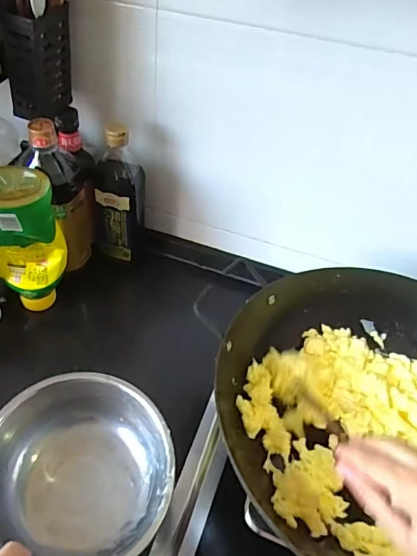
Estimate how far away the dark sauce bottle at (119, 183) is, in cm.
67.0
